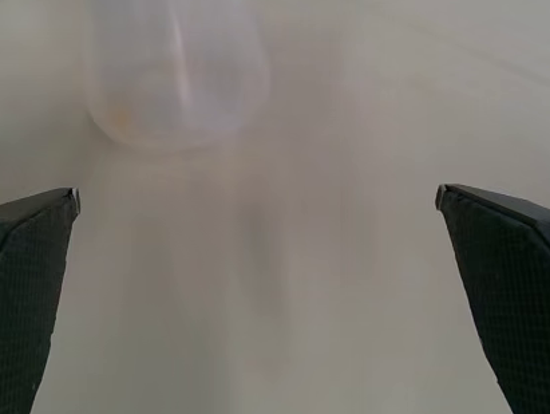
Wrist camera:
**How far is point (221, 197) from me, looking through this camera?**
About 27.7 centimetres.

**How far is point (277, 212) from me, looking through this camera?**
About 27.2 centimetres.

**How far is point (301, 306) from me, looking through this camera?**
About 23.4 centimetres.

**How far is point (547, 307) from me, looking through this camera?**
About 7.2 centimetres.

